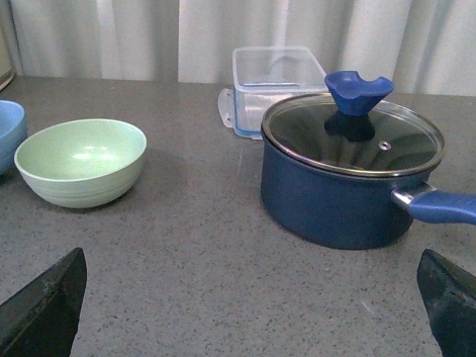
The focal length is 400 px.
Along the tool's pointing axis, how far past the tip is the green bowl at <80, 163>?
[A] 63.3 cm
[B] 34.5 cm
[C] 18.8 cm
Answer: [B] 34.5 cm
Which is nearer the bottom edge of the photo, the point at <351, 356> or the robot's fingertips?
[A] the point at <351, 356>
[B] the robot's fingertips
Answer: [A] the point at <351, 356>
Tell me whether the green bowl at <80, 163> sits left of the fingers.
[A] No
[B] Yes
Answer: [B] Yes
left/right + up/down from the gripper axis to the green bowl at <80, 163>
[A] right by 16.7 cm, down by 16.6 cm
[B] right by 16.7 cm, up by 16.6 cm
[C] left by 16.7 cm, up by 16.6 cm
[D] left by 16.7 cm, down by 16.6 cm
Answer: [D] left by 16.7 cm, down by 16.6 cm
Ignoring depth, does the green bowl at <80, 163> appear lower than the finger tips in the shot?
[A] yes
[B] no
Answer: [B] no
